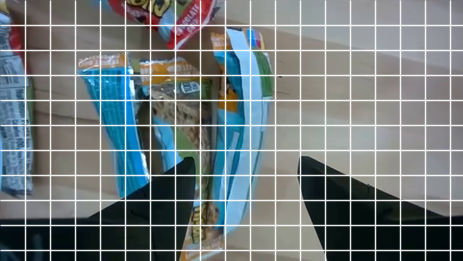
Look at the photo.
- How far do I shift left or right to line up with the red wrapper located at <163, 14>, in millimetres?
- 43 mm left.
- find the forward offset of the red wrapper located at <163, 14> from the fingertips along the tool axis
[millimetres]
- About 30 mm.
